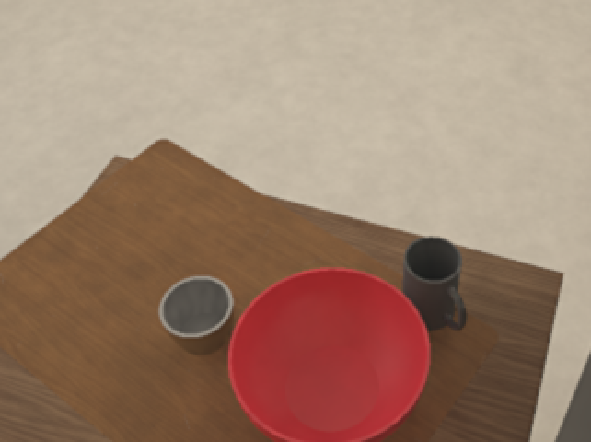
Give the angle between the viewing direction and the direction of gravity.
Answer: ~40 degrees
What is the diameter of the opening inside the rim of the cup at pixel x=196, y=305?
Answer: ~8.4 centimeters
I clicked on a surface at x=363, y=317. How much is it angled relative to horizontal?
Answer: ~49 degrees
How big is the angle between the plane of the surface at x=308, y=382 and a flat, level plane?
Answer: ~0 degrees
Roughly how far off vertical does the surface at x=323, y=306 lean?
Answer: ~36 degrees
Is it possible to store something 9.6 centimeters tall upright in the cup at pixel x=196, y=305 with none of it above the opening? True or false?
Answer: false
